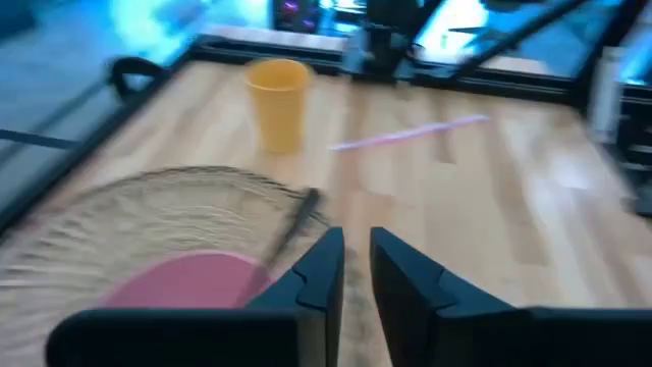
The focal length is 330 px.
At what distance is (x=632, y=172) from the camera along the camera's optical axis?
1.553 feet

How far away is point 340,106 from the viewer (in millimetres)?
567

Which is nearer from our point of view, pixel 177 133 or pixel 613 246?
pixel 613 246

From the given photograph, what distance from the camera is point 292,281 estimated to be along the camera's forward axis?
0.223 feet

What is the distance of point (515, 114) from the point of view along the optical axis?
57.7cm

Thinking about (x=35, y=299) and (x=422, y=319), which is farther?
(x=35, y=299)

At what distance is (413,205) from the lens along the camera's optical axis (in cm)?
41.0

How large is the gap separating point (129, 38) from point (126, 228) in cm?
310.4

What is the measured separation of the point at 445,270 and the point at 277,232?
0.306m

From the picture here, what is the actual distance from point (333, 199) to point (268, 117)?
135mm

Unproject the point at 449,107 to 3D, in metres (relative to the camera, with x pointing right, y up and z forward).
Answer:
(0.215, 0.140, 0.583)

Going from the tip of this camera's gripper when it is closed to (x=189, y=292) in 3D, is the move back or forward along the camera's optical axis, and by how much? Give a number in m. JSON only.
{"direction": "forward", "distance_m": 0.155}

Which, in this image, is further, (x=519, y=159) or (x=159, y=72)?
(x=159, y=72)

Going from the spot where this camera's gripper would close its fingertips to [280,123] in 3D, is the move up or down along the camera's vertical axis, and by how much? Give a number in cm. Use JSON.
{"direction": "up", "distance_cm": 10.1}

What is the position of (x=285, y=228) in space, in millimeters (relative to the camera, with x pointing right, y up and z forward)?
(-48, -47, 371)

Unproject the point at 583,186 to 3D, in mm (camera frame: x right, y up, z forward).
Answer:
(351, 1, 449)

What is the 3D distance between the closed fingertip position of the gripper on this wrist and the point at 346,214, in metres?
0.286

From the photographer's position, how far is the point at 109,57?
8.237ft

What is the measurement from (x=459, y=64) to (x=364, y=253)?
1.433ft

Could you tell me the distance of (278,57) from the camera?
0.663 meters

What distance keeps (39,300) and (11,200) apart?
146 millimetres

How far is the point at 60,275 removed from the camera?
12.50 inches

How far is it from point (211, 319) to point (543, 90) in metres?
0.736

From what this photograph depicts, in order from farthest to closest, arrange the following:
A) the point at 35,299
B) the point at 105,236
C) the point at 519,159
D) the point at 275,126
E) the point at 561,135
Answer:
the point at 561,135
the point at 519,159
the point at 275,126
the point at 105,236
the point at 35,299

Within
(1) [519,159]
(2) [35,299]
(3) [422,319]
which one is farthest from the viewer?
(1) [519,159]

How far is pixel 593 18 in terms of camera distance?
0.538 m

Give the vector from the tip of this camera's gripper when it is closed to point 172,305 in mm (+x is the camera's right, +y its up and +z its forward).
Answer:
(-136, -77, 155)
